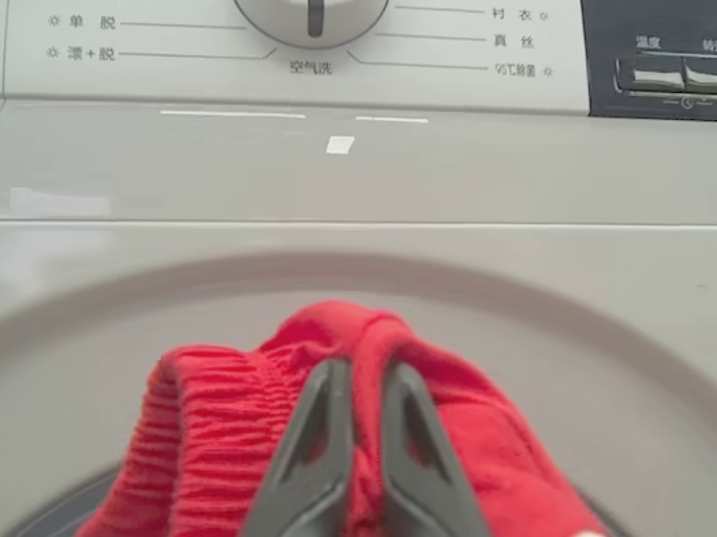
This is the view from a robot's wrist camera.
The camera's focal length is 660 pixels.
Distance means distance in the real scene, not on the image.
how far is it the point at (189, 223) to the point at (654, 389)
No need to be exact. Don't use digits. Answer: One hundred sixty-five millimetres
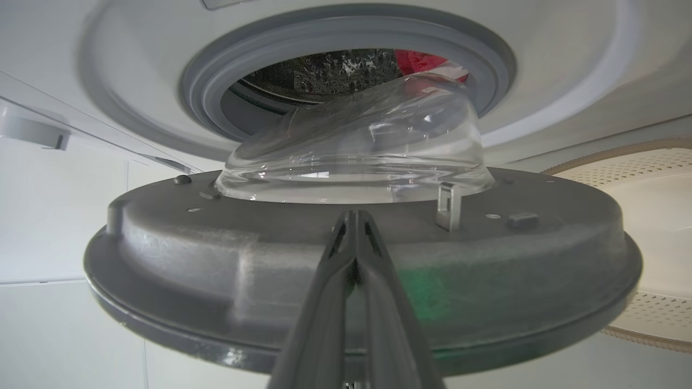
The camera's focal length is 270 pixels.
how far is it the point at (625, 366) to the point at (584, 369)
No need to be exact. Don't use digits. Answer: Sixty-nine millimetres
